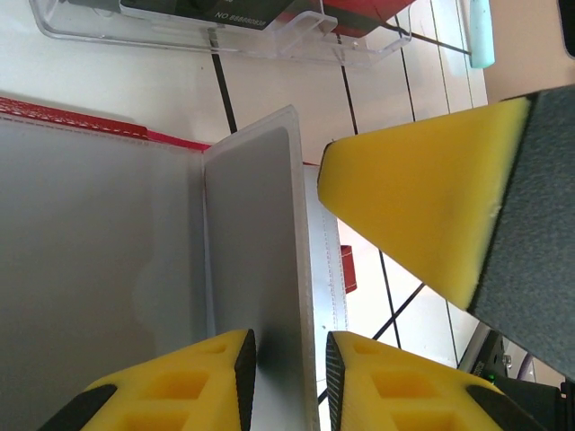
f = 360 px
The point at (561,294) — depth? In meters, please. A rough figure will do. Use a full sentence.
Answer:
The camera depth at the point at (561,294) is 0.05 m.
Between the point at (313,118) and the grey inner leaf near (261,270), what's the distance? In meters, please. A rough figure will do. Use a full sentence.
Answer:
Going straight from the point at (313,118) to the grey inner leaf near (261,270) covers 0.11 m.
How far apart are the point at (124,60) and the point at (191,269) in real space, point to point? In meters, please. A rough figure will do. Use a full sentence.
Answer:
Between the point at (124,60) and the point at (191,269), the distance is 0.07 m.
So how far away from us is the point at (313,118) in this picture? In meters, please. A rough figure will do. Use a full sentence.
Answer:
The range from the camera to the point at (313,118) is 0.19 m.
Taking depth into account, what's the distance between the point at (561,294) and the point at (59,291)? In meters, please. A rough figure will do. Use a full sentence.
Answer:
Between the point at (561,294) and the point at (59,291), the distance is 0.10 m.
